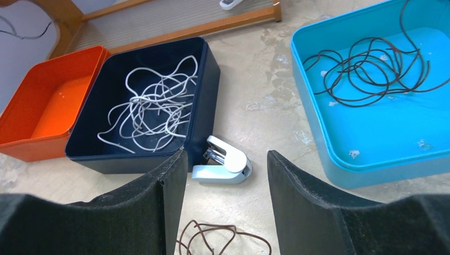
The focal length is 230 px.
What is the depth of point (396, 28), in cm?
29.0
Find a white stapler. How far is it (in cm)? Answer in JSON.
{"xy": [228, 172], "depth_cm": 25.2}
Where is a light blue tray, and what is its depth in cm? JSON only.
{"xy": [396, 129], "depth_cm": 24.3}
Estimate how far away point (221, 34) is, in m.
0.410
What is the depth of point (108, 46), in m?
0.481
